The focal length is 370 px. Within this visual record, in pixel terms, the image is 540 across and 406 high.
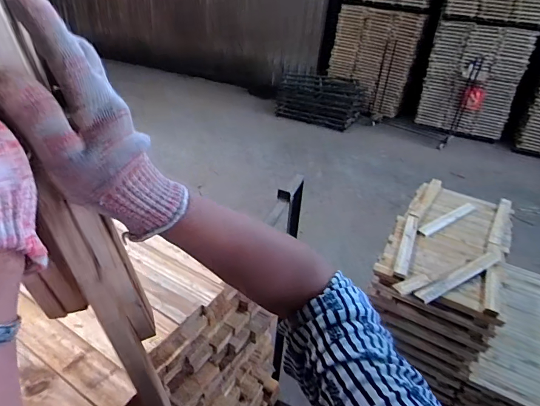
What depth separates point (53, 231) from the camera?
273mm

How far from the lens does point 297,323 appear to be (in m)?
0.36

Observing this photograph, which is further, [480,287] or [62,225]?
[480,287]

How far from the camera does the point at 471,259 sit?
1549 mm

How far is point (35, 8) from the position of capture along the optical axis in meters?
0.22

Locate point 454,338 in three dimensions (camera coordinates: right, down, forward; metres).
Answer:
(0.728, 0.534, 1.450)

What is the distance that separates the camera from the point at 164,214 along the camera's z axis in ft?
0.93

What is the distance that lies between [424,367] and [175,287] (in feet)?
4.81

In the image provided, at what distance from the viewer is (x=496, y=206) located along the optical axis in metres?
1.90

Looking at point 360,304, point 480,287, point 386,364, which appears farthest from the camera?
point 480,287

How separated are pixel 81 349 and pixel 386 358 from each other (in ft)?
1.15

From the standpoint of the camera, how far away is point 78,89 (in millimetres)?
241

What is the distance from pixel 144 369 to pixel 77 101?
250 mm

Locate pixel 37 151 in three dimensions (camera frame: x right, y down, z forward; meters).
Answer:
(-0.146, -0.033, 0.231)

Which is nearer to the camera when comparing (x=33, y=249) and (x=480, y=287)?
(x=33, y=249)

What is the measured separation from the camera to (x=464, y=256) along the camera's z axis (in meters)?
1.58

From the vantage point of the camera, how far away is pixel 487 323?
1.33 m

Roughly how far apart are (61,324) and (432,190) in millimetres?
1966

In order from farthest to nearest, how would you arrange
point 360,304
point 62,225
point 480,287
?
point 480,287 → point 360,304 → point 62,225

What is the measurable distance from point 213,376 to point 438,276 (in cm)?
117.0

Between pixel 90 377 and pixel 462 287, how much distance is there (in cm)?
139.8

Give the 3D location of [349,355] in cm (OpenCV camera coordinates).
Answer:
(6.7, 12.9, 31.0)

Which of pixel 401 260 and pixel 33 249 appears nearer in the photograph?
pixel 33 249
